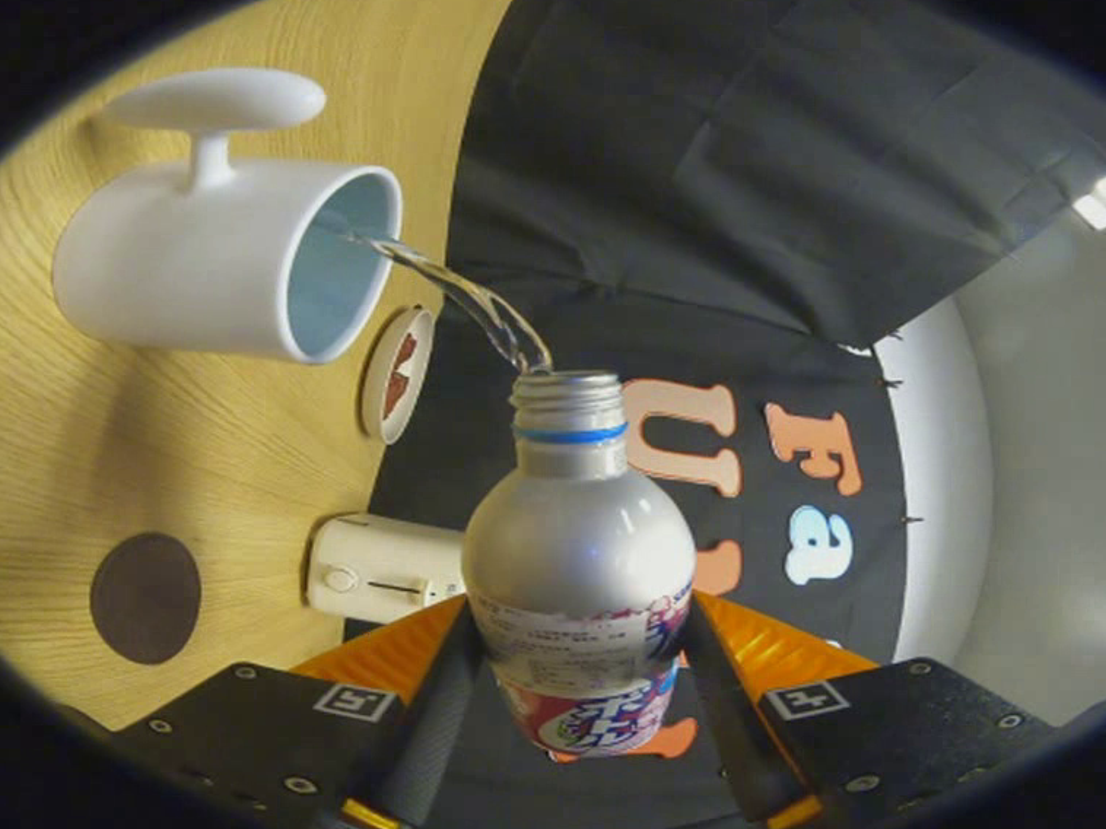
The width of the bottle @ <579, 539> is 6 centimetres.
